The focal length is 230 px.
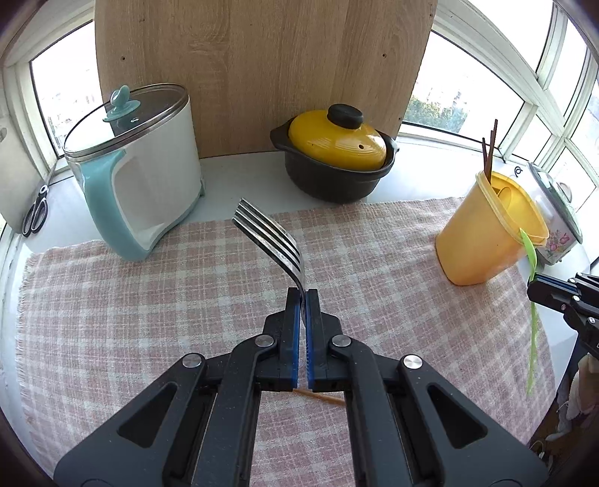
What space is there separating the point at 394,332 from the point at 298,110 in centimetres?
35.8

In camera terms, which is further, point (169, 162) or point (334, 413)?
point (169, 162)

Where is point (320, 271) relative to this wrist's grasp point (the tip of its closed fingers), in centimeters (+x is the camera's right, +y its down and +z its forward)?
(2.3, 0.5, 13.8)

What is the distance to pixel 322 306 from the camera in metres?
0.244

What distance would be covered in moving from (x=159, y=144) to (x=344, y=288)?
9.95 inches

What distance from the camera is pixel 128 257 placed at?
7.77 inches

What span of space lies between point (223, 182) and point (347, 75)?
0.272 m

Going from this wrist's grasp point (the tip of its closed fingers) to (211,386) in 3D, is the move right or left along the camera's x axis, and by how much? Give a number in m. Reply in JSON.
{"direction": "left", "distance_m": 0.030}

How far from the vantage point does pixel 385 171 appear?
28.5 cm

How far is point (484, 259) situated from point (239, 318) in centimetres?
29.9

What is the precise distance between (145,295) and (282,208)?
213 millimetres

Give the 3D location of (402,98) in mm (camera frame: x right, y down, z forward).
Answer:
(199, -272, 362)

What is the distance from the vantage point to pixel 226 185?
1.093 feet

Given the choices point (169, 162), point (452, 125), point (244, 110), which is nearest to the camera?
point (169, 162)

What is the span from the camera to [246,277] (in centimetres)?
25.1

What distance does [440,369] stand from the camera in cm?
21.0

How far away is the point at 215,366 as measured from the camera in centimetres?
6.9

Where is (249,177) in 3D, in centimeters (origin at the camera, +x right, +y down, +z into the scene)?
(-8.0, -9.5, 35.0)

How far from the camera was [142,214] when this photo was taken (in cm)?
21.0

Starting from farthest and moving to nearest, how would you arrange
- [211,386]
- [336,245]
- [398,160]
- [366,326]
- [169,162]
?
[398,160]
[336,245]
[366,326]
[169,162]
[211,386]

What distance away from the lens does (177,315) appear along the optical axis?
21.2 cm

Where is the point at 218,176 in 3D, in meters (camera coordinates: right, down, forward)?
(-0.130, -0.097, 0.343)

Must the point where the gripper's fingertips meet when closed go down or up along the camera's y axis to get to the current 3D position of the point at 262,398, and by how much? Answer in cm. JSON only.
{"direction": "down", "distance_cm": 11.8}

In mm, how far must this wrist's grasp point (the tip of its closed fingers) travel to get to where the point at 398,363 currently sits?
71

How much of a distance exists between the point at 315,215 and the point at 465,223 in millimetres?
207

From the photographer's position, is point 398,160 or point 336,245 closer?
point 336,245

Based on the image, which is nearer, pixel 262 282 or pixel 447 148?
pixel 262 282
